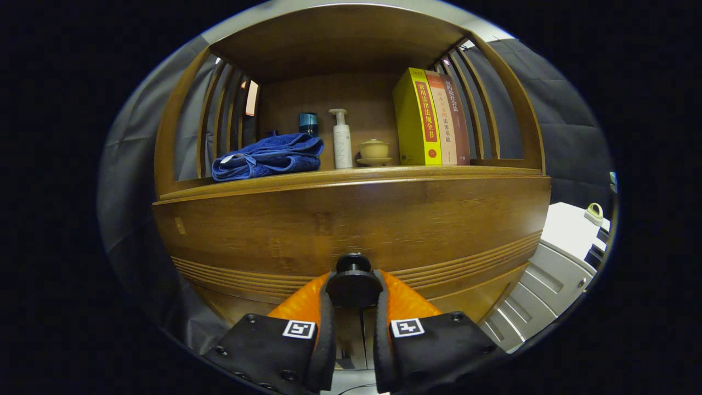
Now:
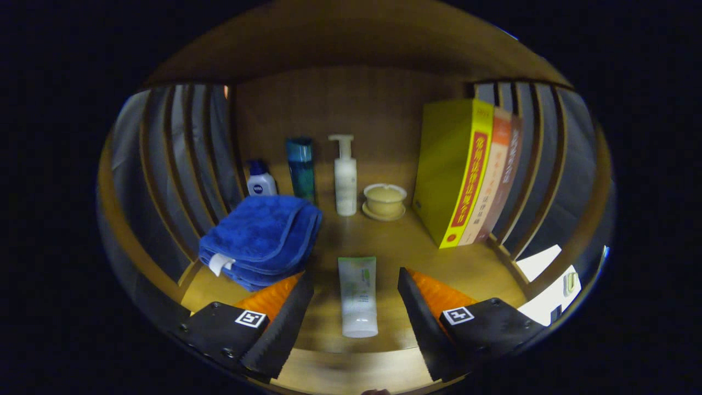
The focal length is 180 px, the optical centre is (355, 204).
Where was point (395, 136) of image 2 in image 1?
[380, 109]
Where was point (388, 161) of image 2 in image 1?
[378, 127]
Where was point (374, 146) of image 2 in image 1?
[365, 117]
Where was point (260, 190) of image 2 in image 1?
hidden
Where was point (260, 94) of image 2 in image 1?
[277, 87]
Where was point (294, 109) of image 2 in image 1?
[302, 95]
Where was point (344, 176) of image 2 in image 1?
[340, 134]
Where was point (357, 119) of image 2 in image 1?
[350, 99]
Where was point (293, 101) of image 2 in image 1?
[302, 90]
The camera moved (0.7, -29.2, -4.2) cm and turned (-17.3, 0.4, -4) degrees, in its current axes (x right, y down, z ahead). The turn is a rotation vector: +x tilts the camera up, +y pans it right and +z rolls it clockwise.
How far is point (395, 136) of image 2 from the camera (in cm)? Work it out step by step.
In image 1: (380, 109)
Lens distortion: too large to triangulate
Depth by eye ≈ 42.8 cm
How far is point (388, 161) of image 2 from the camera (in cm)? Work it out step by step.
In image 1: (378, 127)
Lens distortion: too large to triangulate
Depth by eye ≈ 46.6 cm
